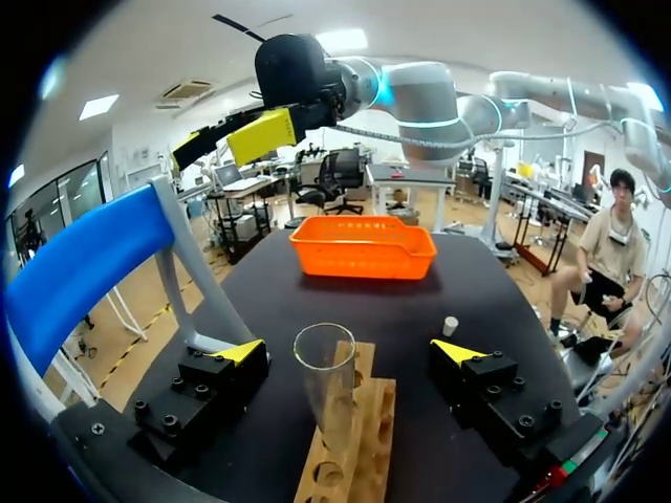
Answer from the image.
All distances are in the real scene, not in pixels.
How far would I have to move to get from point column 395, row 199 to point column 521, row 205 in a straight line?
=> Roughly 2.37m.
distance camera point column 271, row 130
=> The depth is 0.11m.
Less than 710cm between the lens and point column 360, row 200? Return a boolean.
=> true
